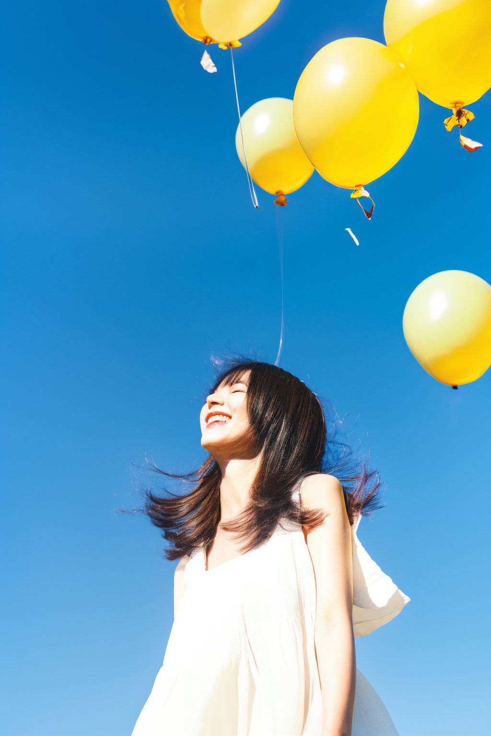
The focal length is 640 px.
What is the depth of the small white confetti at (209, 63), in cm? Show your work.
Edge pixels: (204, 51), (216, 72)
Physical size ~ 14.8 cm
Apparent size = sqrt((216 - 204)**2 + (72 - 51)**2) = 24 px
Depth = focal length * physical size / apparent size = 640 * 14.8 / 24 = 394.7 cm
